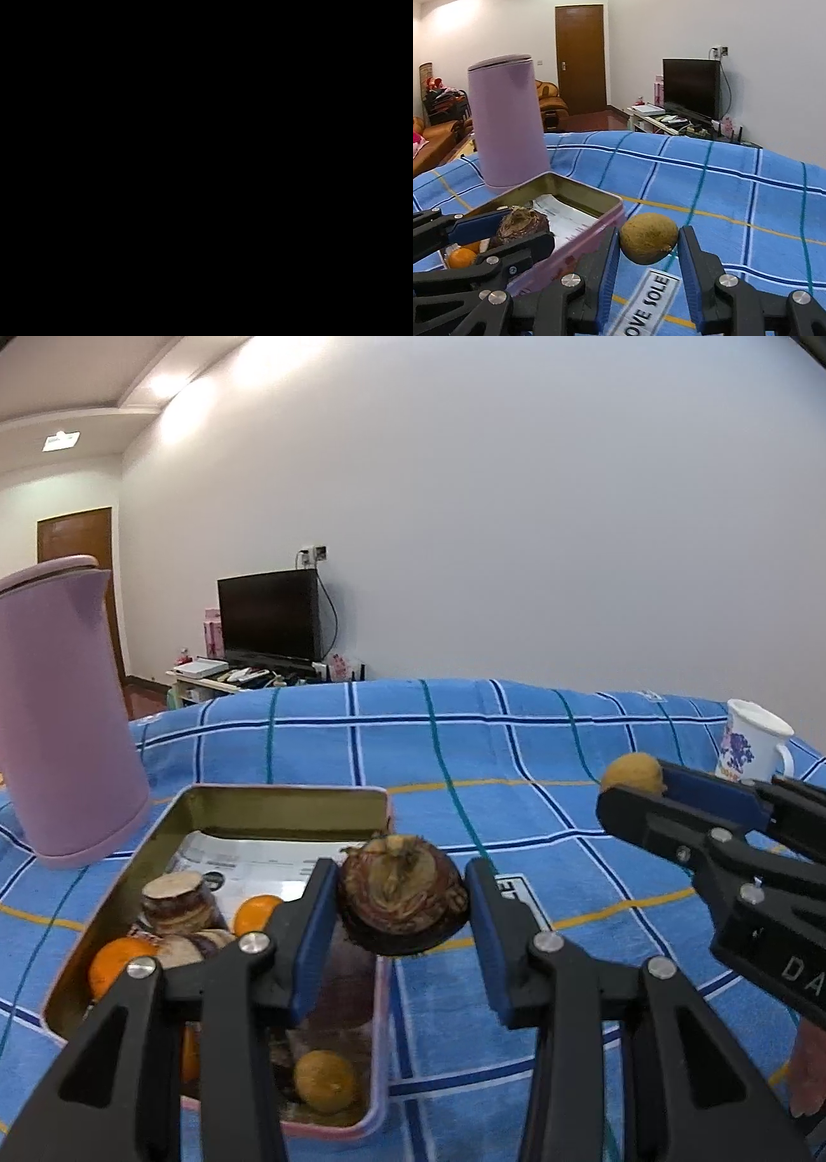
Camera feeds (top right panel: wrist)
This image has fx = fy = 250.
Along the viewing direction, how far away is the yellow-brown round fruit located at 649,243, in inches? Roughly 4.3in.
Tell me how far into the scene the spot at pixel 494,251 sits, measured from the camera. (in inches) Maybe 4.7in.
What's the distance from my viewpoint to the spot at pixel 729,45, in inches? The depth is 58.4in.
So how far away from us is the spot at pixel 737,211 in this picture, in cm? Around 29.7cm.
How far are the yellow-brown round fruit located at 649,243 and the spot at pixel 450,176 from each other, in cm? approx 47.4cm
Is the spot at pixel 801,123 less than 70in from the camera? yes
